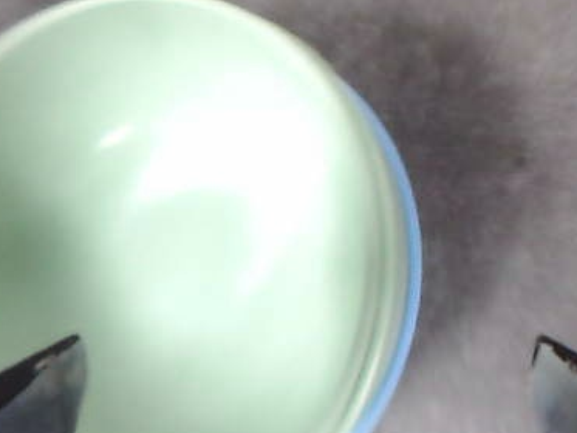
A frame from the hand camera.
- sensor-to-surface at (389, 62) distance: 9.6 inches
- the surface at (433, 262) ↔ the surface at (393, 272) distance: 2.7 inches
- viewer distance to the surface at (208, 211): 8.2 inches
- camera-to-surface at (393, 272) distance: 6.4 inches
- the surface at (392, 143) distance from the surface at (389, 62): 1.3 inches
